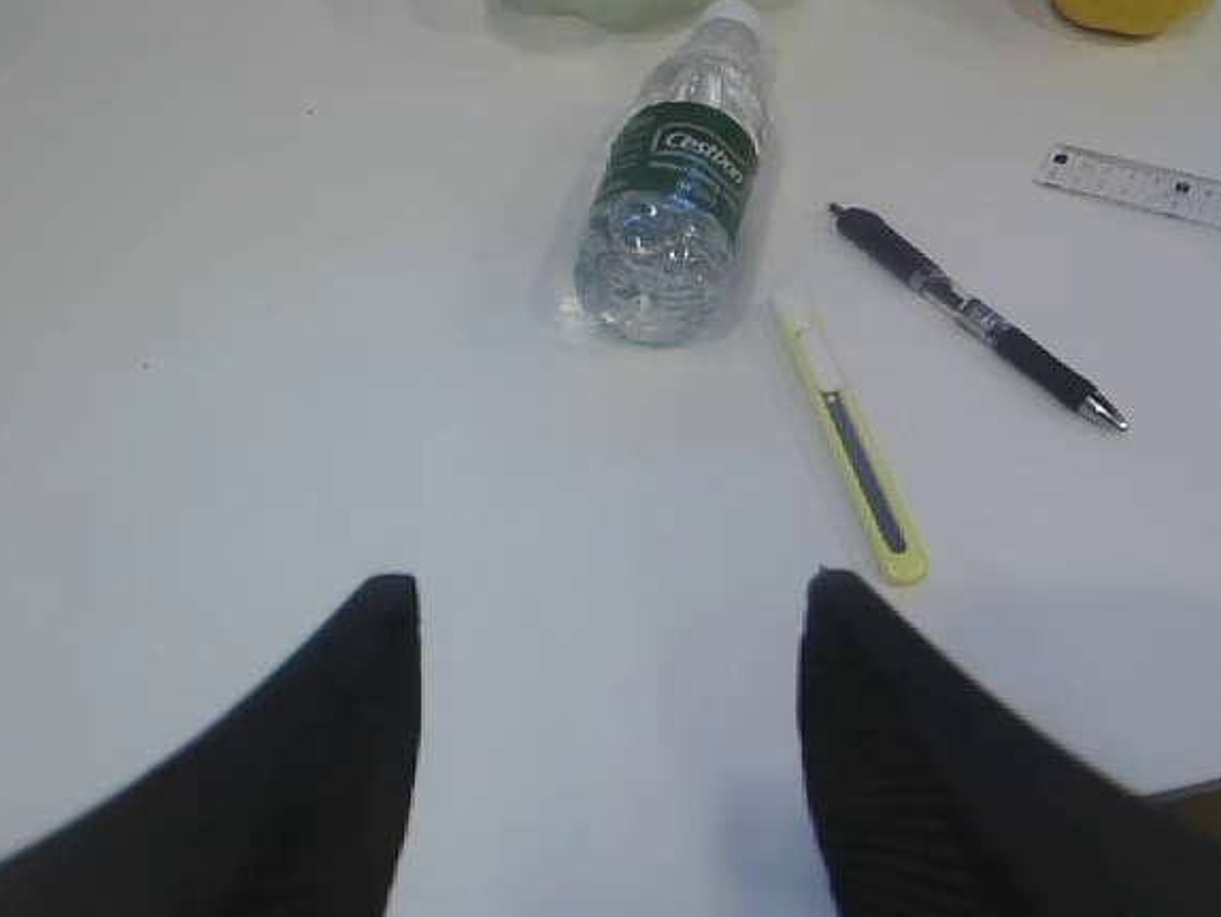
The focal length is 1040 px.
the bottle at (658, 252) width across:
57 mm
